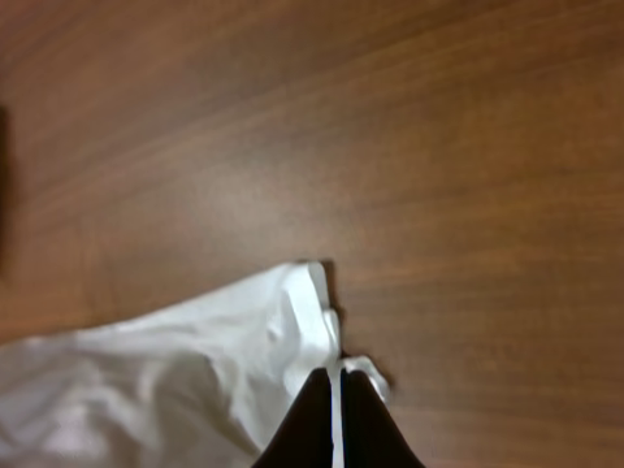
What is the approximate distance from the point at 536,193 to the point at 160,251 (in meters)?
0.307

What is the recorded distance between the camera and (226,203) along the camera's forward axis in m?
0.343

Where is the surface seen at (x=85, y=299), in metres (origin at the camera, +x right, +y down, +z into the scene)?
(-0.230, 0.067, 0.448)

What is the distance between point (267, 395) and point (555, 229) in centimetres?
23.3

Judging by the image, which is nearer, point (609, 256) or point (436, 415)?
point (609, 256)

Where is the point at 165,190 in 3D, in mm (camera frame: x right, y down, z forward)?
(-126, -38, 377)

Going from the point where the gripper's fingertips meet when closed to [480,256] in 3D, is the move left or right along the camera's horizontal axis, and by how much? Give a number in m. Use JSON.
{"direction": "right", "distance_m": 0.094}

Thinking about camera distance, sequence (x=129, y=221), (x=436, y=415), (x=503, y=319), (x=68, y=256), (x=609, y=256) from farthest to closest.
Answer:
(x=68, y=256), (x=129, y=221), (x=436, y=415), (x=503, y=319), (x=609, y=256)

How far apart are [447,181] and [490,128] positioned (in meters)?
0.039

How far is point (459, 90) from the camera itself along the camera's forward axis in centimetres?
24.6

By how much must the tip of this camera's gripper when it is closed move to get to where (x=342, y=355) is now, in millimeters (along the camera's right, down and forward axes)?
(15, 52, 205)

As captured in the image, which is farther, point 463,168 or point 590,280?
point 463,168

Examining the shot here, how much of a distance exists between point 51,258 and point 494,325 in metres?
0.450

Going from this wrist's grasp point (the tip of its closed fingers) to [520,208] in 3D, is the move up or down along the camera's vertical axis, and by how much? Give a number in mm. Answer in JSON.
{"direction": "up", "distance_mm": 49}

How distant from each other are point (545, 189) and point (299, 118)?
16.9cm

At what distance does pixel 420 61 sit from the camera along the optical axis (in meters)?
0.257

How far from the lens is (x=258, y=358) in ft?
1.084

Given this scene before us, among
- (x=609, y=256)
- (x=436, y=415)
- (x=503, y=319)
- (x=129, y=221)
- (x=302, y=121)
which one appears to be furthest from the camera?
(x=129, y=221)

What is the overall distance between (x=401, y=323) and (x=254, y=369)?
0.127 m

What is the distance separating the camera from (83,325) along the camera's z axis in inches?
17.80

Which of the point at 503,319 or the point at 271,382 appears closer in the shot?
the point at 503,319

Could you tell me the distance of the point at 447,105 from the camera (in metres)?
0.250

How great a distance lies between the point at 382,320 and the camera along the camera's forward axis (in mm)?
281

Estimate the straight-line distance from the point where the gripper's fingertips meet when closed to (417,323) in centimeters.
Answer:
18.6

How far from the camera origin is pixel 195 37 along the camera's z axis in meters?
0.348

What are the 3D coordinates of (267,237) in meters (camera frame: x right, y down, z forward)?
(-0.033, 0.002, 0.325)

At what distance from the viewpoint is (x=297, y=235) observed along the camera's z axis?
0.311m
